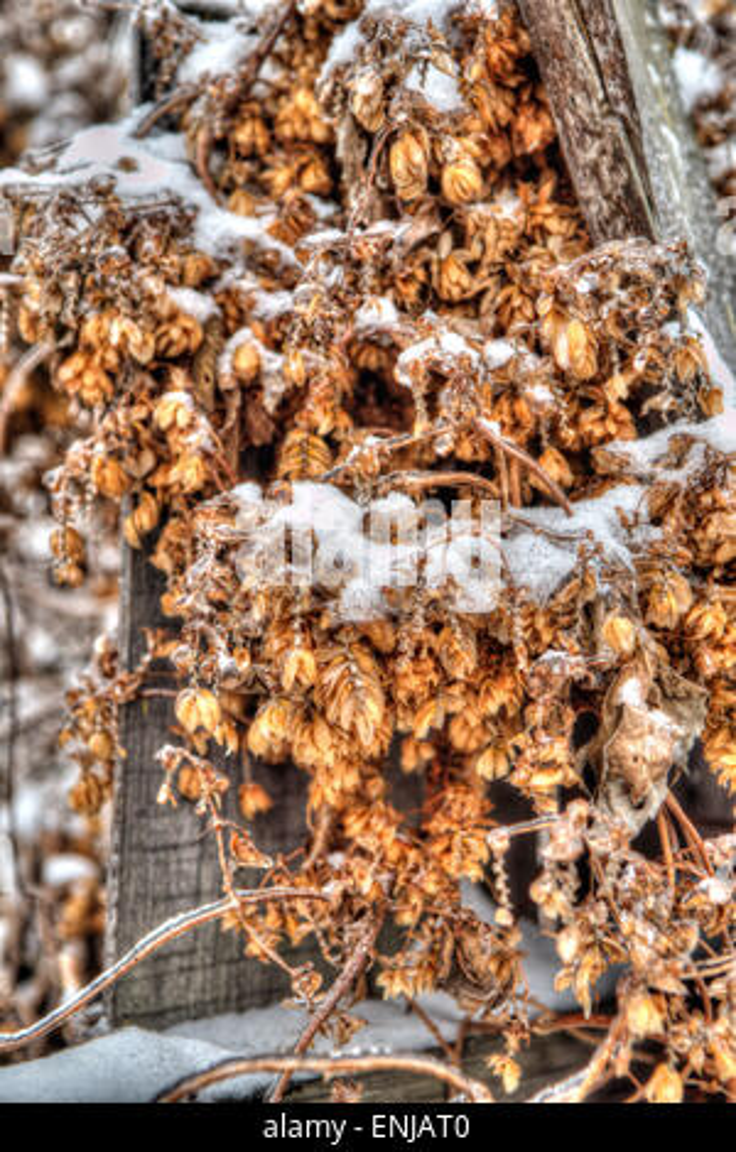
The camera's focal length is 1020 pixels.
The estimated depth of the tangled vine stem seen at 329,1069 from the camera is 41.6 centimeters.
